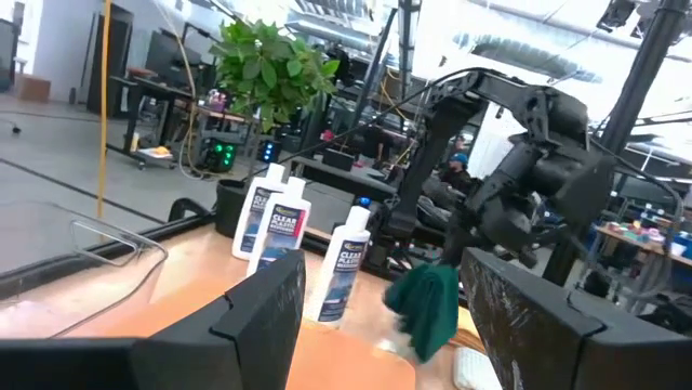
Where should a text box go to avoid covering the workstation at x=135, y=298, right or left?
Right.
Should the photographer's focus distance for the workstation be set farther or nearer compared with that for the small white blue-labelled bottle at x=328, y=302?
Nearer.
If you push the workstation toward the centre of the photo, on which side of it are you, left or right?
Left.
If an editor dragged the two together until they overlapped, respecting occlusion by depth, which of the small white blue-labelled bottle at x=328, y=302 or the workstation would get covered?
The small white blue-labelled bottle.
